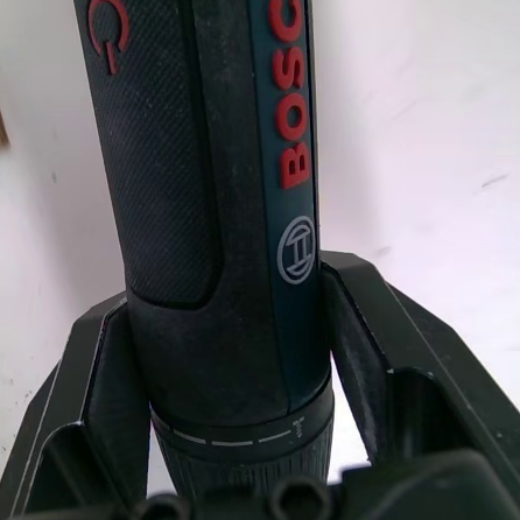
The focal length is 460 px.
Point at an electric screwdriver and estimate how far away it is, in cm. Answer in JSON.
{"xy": [201, 62], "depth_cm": 6.0}
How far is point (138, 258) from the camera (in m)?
0.075
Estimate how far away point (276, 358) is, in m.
0.076
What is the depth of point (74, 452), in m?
0.063
